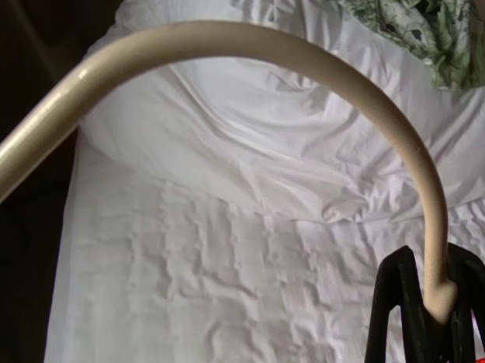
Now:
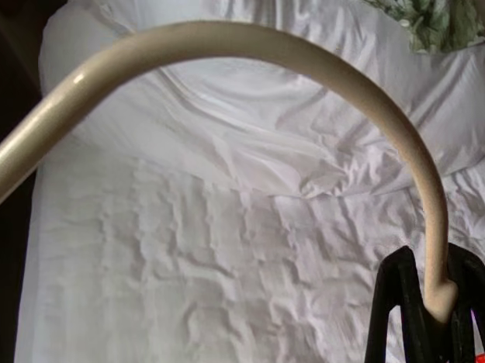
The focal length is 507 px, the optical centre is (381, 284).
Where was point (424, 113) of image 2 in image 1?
[443, 146]
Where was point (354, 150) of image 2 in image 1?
[375, 178]
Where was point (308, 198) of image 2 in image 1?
[329, 224]
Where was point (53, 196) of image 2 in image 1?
[84, 215]
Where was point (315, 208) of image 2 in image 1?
[336, 233]
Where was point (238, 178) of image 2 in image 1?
[263, 202]
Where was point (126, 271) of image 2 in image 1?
[153, 288]
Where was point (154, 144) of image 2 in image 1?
[182, 168]
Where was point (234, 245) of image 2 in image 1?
[257, 266]
